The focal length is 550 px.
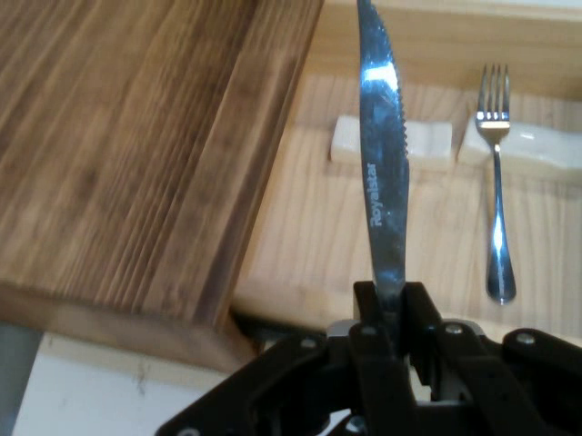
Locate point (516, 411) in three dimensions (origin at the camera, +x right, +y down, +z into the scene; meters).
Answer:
(0.039, 0.034, 0.097)

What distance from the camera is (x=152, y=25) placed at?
0.466 m

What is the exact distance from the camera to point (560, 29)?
0.452m

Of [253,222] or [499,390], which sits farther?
[253,222]

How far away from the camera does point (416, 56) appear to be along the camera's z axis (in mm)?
516

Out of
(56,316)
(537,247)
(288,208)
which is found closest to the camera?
(56,316)

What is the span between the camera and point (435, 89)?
54.0 centimetres

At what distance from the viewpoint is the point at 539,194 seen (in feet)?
1.538

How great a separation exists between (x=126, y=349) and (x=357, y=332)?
37.0 centimetres

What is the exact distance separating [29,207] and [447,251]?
321mm

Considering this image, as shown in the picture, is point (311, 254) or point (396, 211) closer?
point (396, 211)

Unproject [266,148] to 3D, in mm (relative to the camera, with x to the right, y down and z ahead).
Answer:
(-18, -49, 391)

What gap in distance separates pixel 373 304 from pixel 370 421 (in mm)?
67

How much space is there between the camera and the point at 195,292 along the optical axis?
0.342 meters

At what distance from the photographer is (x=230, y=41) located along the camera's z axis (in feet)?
1.467

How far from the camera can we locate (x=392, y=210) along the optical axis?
17.3 centimetres

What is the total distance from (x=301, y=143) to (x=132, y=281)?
9.28 inches

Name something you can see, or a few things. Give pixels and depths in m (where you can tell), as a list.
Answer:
- fork (496, 182): 0.460 m
- knife (382, 154): 0.171 m
- open drawer (364, 246)
